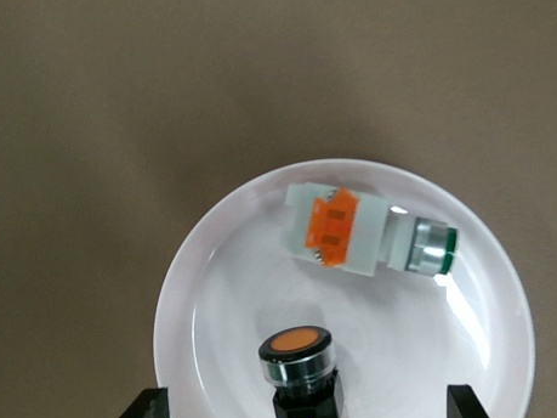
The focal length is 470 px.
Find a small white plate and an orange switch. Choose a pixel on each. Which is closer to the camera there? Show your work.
Small white plate: pixel (209, 293), depth ~ 24.6 cm
Orange switch: pixel (303, 399), depth ~ 21.2 cm
Compare the depths: 21.2 < 24.6
Closer to the camera: orange switch
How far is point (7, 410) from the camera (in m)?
0.262
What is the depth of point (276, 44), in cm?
24.5
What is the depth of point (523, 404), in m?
0.217
